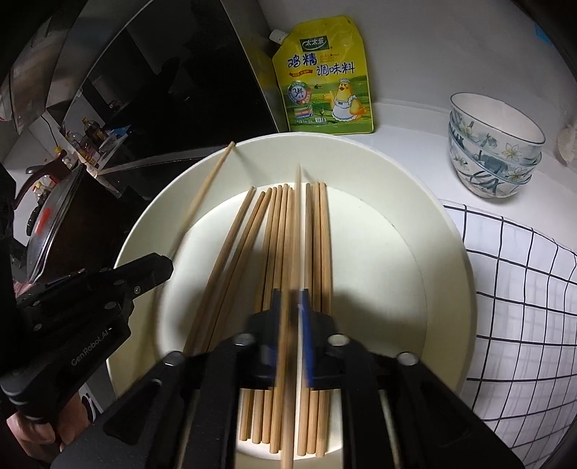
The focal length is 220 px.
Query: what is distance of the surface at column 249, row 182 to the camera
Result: 9.0 inches or so.
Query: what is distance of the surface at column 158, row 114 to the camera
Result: 11.7 inches or so.
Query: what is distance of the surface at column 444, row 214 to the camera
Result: 4.3 inches or so.
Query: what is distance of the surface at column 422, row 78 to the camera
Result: 7.3 inches or so.
